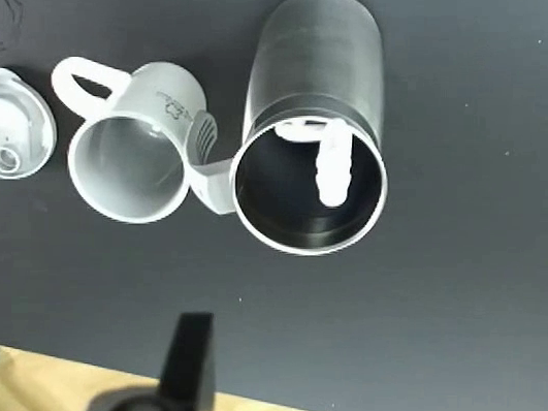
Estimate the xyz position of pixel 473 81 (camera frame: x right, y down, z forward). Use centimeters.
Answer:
(15.8, -9.8, 60.9)

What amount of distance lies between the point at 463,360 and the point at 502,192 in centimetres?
19.2

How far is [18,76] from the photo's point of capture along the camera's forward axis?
63.0cm

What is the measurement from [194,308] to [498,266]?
292 mm

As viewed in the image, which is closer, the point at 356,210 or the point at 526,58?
the point at 356,210

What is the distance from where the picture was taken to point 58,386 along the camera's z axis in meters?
1.781

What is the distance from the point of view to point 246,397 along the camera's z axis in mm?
794

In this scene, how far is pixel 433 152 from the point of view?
641 mm

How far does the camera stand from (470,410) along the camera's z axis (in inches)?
30.78

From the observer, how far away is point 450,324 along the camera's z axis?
2.387 feet

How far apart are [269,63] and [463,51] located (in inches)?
7.23

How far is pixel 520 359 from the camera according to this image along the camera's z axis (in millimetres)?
743

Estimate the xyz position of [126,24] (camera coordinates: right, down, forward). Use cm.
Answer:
(-11.6, -14.2, 60.8)

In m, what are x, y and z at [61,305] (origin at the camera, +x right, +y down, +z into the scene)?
(-0.211, 0.100, 0.750)

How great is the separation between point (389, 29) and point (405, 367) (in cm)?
34.4

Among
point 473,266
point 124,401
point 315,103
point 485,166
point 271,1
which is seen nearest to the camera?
point 124,401

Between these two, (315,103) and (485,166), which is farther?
(485,166)

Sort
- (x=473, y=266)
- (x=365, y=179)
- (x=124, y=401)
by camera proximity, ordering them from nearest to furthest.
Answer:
(x=124, y=401) < (x=365, y=179) < (x=473, y=266)

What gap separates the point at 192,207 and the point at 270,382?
219 mm

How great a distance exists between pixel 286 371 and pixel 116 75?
1.159ft

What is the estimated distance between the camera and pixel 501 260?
68.8cm

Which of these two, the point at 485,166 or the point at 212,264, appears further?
the point at 212,264

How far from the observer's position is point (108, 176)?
1.852 ft
